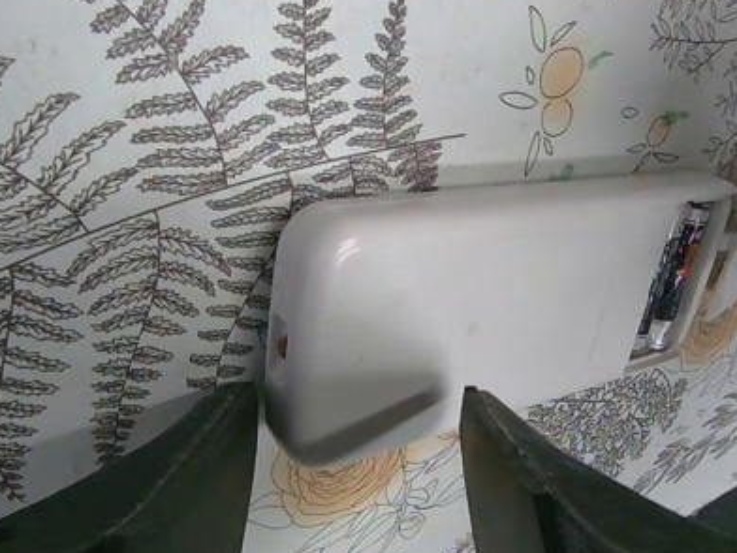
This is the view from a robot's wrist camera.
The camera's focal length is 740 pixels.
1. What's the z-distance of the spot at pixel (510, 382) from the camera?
17.0 cm
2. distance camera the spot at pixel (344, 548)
18.8 cm
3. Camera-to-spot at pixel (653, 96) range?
18.3 cm
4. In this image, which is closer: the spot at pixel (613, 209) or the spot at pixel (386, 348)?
the spot at pixel (386, 348)
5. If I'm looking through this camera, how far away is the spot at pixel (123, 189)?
11.9 cm
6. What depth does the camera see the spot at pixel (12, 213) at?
11.1 cm
